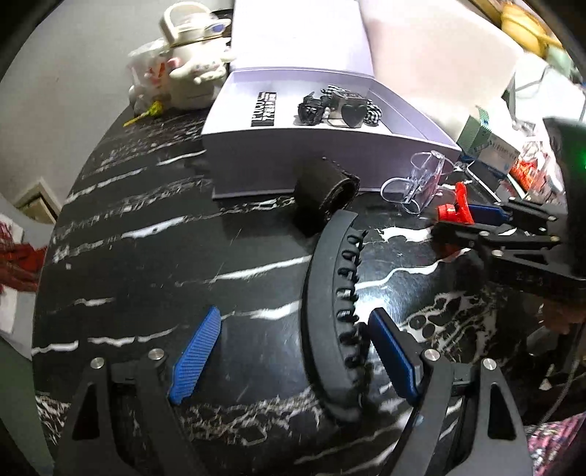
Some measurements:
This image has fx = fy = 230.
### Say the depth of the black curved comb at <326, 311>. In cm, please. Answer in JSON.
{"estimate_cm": 10.6}

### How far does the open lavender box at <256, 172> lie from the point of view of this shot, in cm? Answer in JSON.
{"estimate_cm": 15.8}

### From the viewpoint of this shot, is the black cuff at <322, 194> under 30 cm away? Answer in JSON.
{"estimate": true}

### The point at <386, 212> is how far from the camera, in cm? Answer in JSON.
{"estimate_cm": 17.4}

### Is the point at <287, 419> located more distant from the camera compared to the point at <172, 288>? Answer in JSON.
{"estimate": false}

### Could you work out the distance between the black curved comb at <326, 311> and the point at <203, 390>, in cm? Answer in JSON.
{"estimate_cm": 7.9}

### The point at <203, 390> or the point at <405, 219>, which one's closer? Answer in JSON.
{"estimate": "point at <203, 390>"}

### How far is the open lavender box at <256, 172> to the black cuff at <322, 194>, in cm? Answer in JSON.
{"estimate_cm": 5.6}

